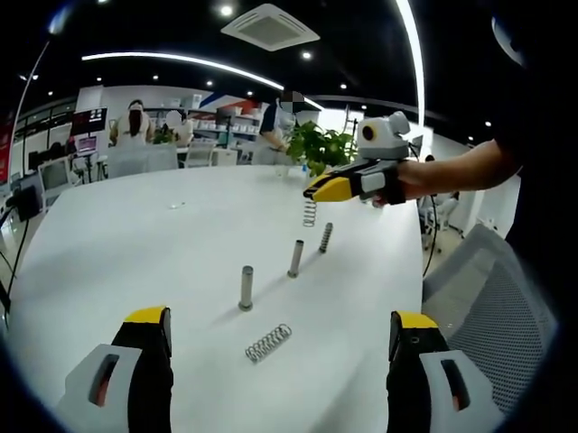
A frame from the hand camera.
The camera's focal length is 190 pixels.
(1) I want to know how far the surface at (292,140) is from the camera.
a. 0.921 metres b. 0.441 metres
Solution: a.
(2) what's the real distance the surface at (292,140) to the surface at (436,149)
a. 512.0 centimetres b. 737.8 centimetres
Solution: a.
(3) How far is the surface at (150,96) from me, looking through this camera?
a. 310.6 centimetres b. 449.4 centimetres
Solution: a.
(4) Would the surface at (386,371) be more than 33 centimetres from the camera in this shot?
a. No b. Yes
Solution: a.
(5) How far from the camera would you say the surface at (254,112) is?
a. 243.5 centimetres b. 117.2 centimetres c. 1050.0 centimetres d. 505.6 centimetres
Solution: d.
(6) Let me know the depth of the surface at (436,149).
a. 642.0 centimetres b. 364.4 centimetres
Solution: b.
